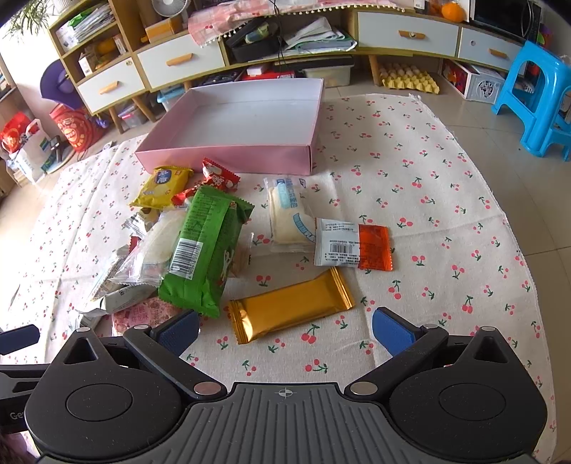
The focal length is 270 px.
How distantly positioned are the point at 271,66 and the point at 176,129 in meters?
0.812

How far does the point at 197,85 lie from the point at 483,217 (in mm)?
1209

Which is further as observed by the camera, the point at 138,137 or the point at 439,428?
the point at 138,137

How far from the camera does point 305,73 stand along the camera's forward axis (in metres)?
0.978

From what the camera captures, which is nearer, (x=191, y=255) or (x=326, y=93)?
(x=191, y=255)

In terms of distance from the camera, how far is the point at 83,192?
0.381m

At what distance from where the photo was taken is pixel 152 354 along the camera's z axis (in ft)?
0.226

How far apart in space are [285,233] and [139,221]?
0.182m

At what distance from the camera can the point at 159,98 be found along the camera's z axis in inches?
40.26

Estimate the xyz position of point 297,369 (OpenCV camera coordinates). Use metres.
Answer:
(0.009, 0.100, 0.200)

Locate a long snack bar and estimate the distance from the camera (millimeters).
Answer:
(291,305), 223 millimeters

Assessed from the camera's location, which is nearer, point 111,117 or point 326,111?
point 326,111

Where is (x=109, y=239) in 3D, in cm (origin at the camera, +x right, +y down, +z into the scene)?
(-23.9, -0.9, 30.3)

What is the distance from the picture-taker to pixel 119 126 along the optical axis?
43.82 inches

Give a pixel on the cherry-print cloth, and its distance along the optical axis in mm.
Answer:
[428, 200], 270 mm

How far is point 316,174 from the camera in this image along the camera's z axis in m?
0.312

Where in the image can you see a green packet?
[205, 246]

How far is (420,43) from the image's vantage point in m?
0.767

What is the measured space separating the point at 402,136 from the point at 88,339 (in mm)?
397

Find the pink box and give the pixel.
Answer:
(228, 157)

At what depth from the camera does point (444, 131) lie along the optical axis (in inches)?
12.56
